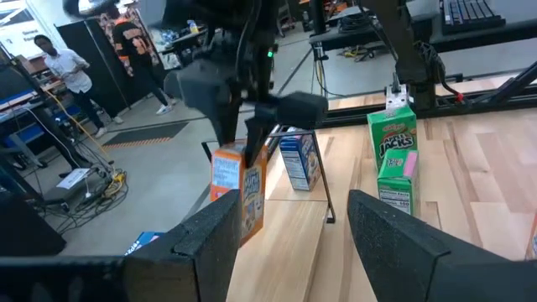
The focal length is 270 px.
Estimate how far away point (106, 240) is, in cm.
208.6
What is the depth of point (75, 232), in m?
2.300
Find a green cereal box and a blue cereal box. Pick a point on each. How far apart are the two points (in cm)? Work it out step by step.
Green cereal box: at (392, 122), depth ≈ 45.9 cm
Blue cereal box: at (297, 146), depth ≈ 49.7 cm
Difference in the image plane ≈ 16.2 cm
Depth difference = 49.7 - 45.9 = 3.8 cm
Straight-line distance = √(difference in the image plane² + depth difference²) = √(16.2² + 3.8²) = 16.6 cm
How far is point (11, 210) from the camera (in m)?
1.860
